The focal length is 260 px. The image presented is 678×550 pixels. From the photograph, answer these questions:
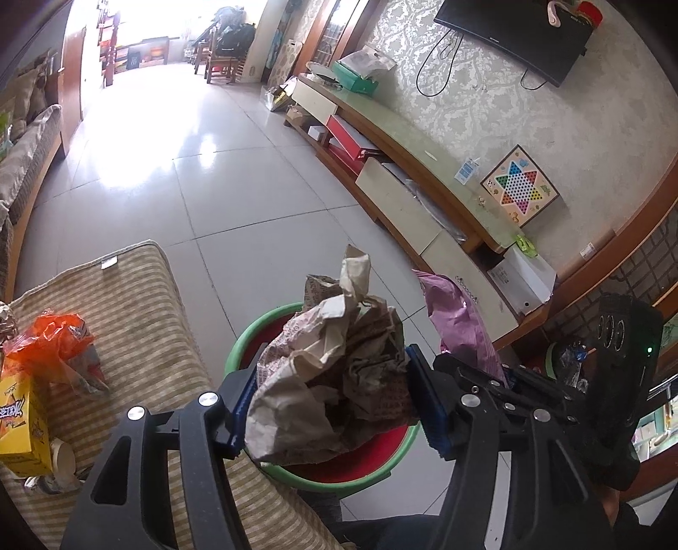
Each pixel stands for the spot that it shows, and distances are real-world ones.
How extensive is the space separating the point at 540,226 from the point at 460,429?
4.167ft

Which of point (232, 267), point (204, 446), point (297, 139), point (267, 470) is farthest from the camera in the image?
point (297, 139)

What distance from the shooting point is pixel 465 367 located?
152 millimetres

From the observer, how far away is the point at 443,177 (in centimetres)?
88.1

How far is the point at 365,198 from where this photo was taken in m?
1.188

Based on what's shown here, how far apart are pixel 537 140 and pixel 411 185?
2.185ft

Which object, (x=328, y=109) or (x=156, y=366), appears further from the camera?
(x=328, y=109)

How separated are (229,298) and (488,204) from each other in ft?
3.466

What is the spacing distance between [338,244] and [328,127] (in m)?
0.676

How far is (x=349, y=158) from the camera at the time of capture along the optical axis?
1222mm

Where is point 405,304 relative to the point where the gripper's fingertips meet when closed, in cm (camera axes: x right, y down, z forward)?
(25.8, 4.2, 86.2)

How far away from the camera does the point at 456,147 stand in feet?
3.639

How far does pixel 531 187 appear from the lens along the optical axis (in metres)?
0.863

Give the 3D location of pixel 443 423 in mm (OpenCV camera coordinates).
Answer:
(31, 42, 66)

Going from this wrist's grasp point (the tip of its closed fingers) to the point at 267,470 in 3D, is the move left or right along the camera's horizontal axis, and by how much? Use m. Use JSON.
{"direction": "left", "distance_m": 0.068}

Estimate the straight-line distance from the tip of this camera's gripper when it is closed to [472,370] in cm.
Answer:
9.1

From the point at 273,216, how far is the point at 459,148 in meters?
0.983

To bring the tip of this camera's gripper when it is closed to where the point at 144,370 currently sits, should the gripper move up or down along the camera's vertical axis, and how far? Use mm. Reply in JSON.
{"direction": "down", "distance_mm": 48}

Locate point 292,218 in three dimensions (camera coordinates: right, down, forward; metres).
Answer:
(-0.195, -0.276, 1.035)

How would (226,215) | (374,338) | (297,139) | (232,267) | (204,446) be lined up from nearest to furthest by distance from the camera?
(204,446) → (374,338) → (232,267) → (226,215) → (297,139)

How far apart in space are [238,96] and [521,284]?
2418mm

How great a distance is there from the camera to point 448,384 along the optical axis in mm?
83

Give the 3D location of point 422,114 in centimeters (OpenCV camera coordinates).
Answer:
(46.0, -94.8, 117.1)

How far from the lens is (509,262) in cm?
82.2

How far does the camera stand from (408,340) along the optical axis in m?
0.905

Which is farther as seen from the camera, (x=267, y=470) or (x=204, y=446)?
(x=267, y=470)

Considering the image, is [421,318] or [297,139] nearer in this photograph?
[421,318]
